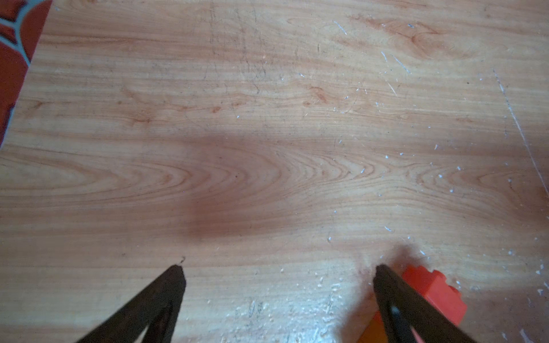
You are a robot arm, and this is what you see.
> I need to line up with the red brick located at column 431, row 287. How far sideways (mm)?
Right by 121 mm.
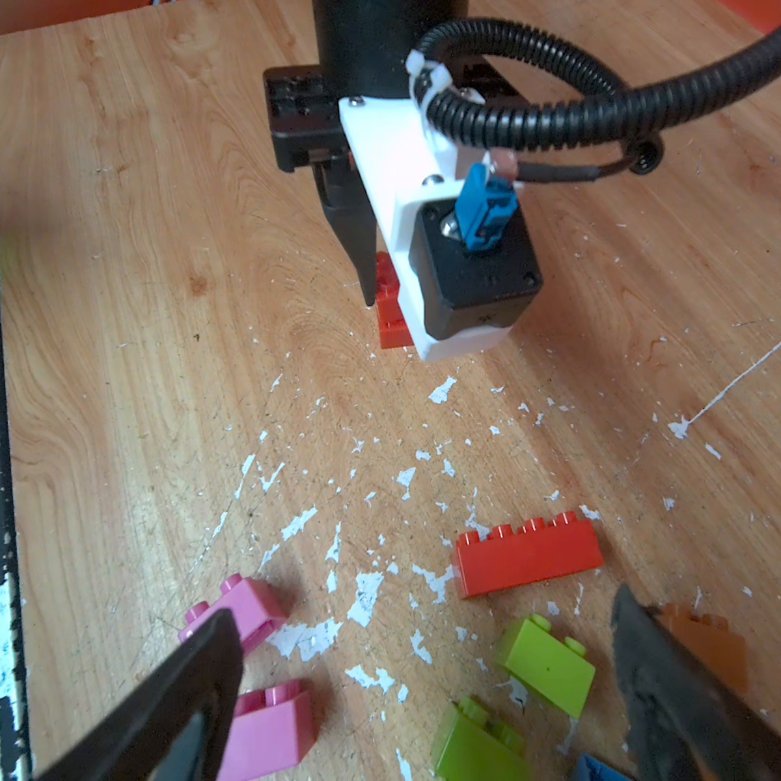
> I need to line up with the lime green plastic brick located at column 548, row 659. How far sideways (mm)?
Right by 49 mm.
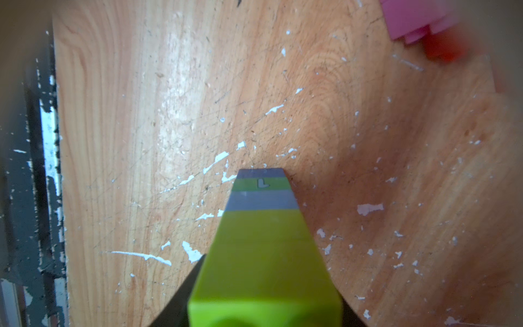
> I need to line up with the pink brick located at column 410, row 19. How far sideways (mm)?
Right by 76 mm.
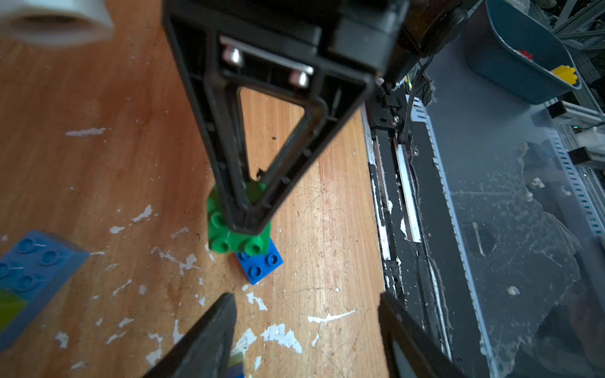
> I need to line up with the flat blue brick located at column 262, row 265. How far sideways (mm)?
Left by 38 mm.
